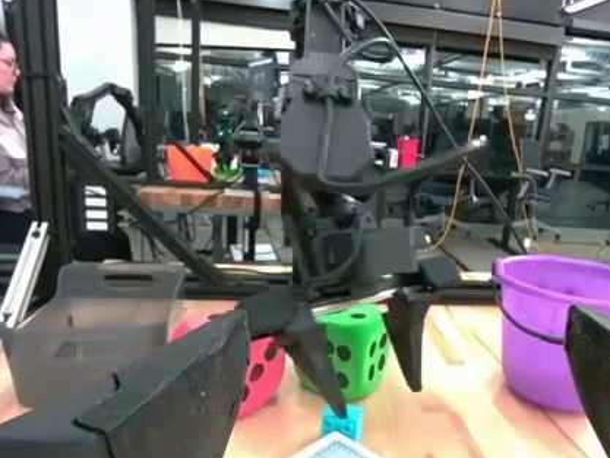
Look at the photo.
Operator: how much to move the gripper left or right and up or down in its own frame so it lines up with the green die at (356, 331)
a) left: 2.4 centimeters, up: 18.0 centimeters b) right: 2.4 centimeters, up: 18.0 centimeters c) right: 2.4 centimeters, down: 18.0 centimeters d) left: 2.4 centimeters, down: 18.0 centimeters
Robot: d)
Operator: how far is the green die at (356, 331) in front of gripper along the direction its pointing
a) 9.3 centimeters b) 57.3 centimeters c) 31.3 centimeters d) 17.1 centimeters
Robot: c)
